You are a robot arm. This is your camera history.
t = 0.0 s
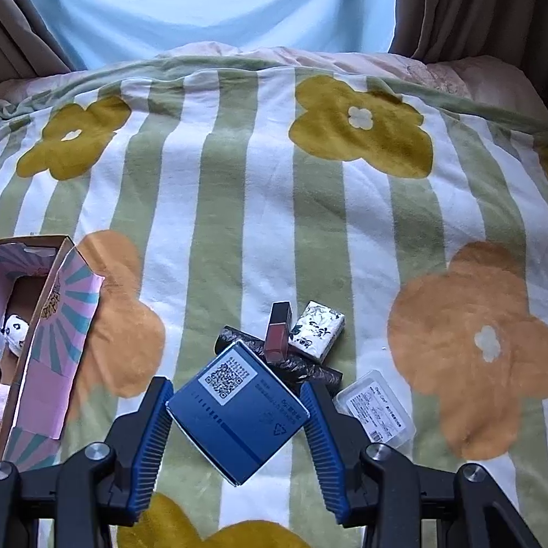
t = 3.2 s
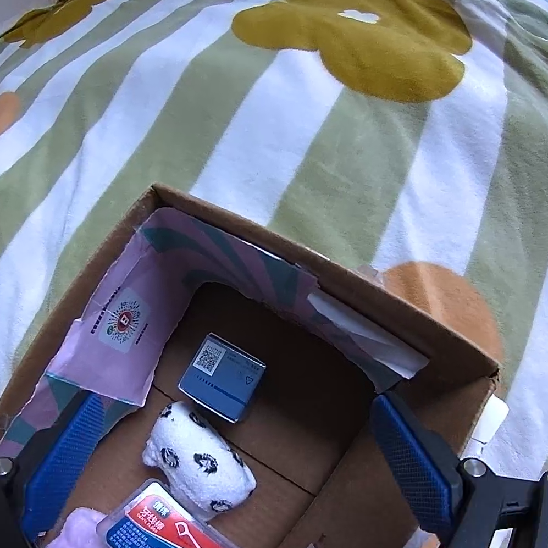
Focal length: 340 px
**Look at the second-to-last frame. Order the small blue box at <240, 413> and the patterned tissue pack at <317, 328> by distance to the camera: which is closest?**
small blue box

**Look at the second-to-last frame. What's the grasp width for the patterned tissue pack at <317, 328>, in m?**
0.050

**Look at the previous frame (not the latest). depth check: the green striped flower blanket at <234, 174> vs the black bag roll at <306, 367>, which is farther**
green striped flower blanket

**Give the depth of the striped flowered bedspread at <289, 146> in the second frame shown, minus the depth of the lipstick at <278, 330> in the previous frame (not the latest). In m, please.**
-0.139

